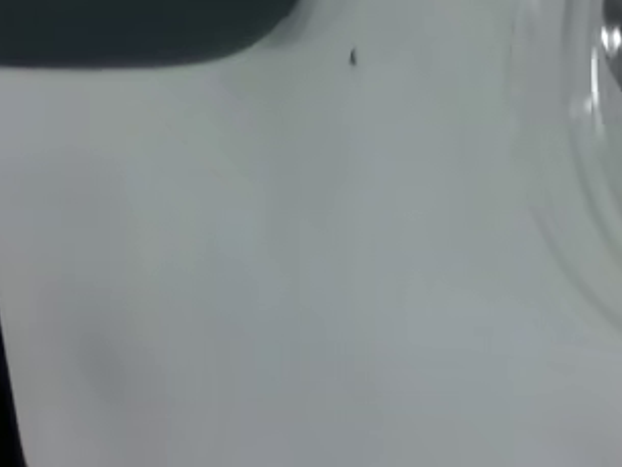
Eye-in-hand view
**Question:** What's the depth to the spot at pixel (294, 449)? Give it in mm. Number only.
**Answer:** 432

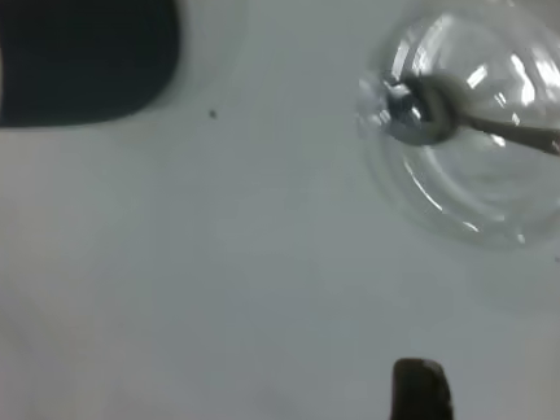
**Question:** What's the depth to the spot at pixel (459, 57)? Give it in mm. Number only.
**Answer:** 267

